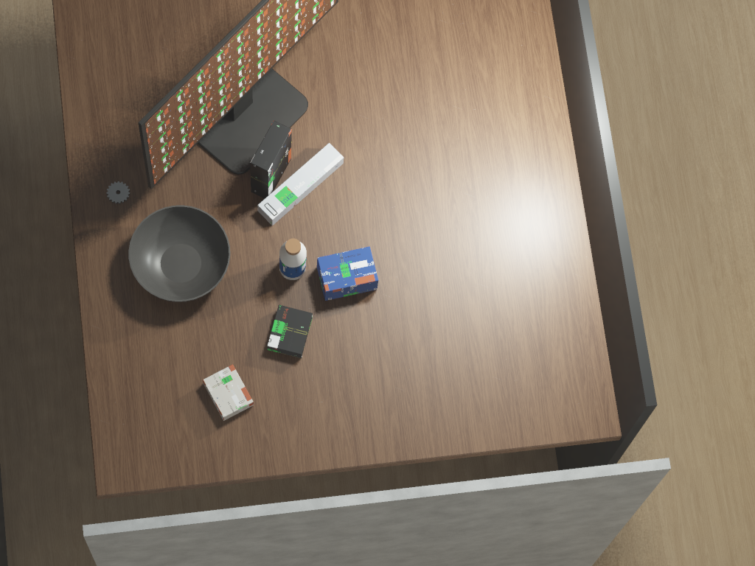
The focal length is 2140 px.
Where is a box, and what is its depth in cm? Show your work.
Position in the image: (228, 392)
Opposite edges: (217, 372), (238, 412)
Span in pixels = √((238 − 217)² + (412 − 372)²) = 45 px
Real span ≈ 8.8 cm
Depth = focal length × real span ÷ span in pixels = 2140 × 8.8 ÷ 45 = 418.5 cm
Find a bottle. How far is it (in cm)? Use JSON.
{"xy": [293, 259], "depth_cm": 411.5}
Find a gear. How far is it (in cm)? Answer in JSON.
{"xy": [120, 196], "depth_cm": 424.2}
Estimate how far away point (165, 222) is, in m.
4.205
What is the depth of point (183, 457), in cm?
409.8
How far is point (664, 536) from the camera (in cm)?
493.6
